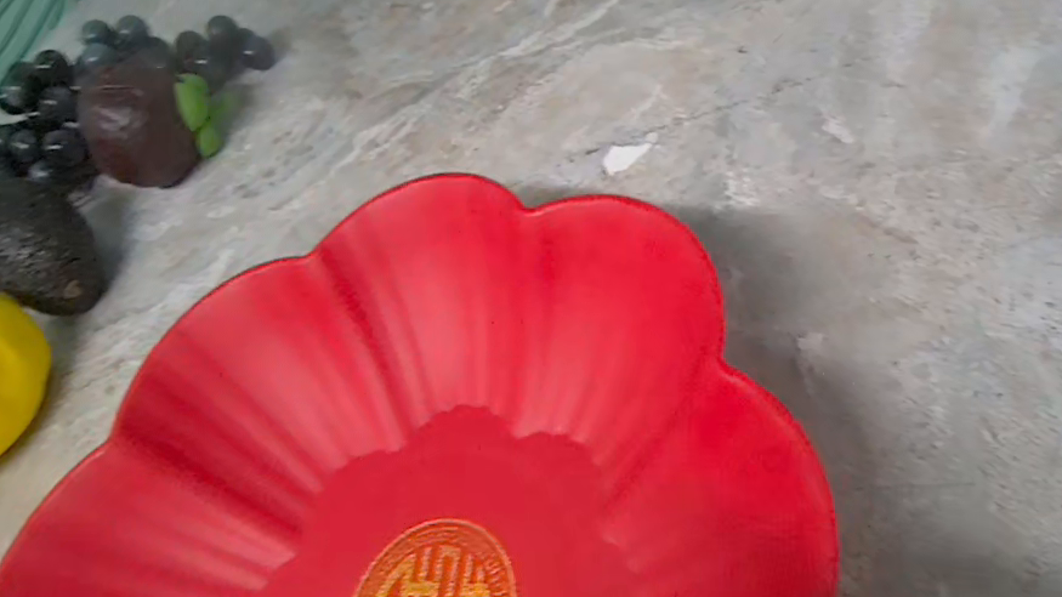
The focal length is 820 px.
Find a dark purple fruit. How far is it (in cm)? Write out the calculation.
Pixel: (138, 140)
Edge pixels: (87, 144), (176, 110)
Size in the image = √((176 - 87)² + (144 - 110)²) = 95 px
Actual size ≈ 4.7 cm
Depth = focal length · actual size / size in the image = 820 · 4.7 / 95 = 40.6 cm
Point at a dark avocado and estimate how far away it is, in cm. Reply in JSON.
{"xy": [17, 231], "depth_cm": 39.0}
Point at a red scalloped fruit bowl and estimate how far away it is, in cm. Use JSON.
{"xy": [437, 539], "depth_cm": 26.5}
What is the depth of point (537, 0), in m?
0.42
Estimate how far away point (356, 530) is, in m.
0.28
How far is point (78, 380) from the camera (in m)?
0.39
